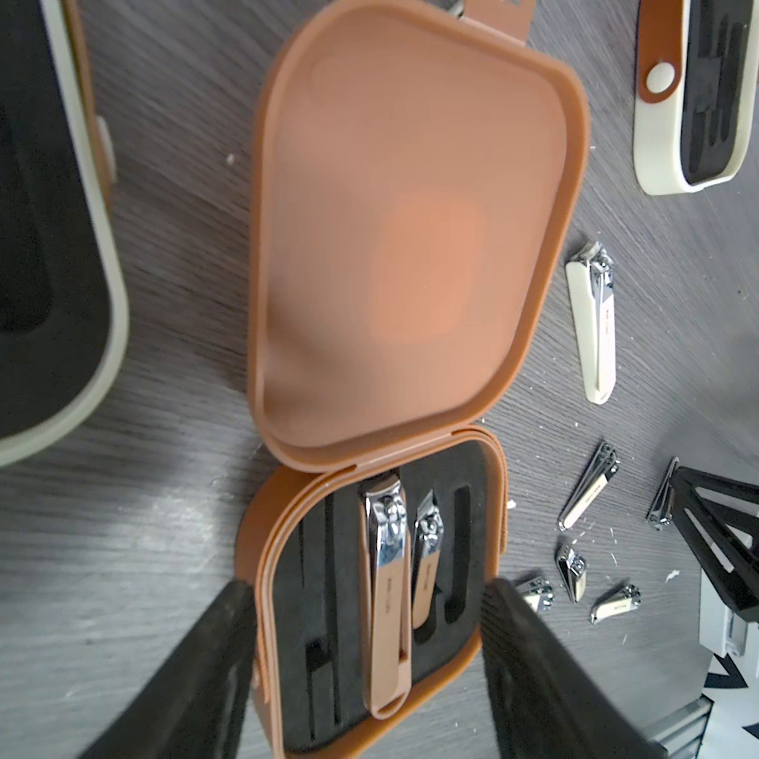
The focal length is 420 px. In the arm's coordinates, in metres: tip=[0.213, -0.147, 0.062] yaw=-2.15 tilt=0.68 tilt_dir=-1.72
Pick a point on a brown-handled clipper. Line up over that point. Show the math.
Brown-handled clipper: pixel (384, 510)
Going straight down, the gripper lands at: (287, 534)
Offset right in the image ≈ 0.033 m
Offset up in the image ≈ -0.003 m
Image right, in the arm's axes = (cos(yaw), sin(yaw)) = (cos(-2.15), sin(-2.15)) = (-0.547, -0.837)
Image up, in the arm's axes = (-sin(yaw), cos(yaw)) = (0.837, -0.547)
Move = offset right × image right + offset up × image up = 0.033 × (-0.547, -0.837) + (-0.003) × (0.837, -0.547) = (-0.021, -0.026) m
Target = tip + move = (0.213, -0.147) + (-0.021, -0.026) = (0.192, -0.173) m
Length of the move = √((-0.021)² + (-0.026)²) = 0.033 m
Already lined up (within 0.02 m)? 0.033 ≥ 0.02, so no
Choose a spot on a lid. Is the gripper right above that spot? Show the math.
Lid: pixel (422, 128)
Going straight down, the gripper lands at: (287, 534)
Offset right in the image ≈ 0.028 m
Offset up in the image ≈ 0.100 m
Image right, in the arm's axes = (cos(yaw), sin(yaw)) = (cos(-2.15), sin(-2.15)) = (-0.547, -0.837)
Image up, in the arm's axes = (-sin(yaw), cos(yaw)) = (0.837, -0.547)
Move = offset right × image right + offset up × image up = 0.028 × (-0.547, -0.837) + 0.100 × (0.837, -0.547) = (0.068, -0.078) m
Target = tip + move = (0.213, -0.147) + (0.068, -0.078) = (0.281, -0.225) m
Length of the move = √(0.068² + (-0.078)²) = 0.103 m
Lined up (within 0.02 m)? 0.103 ≥ 0.02, so no
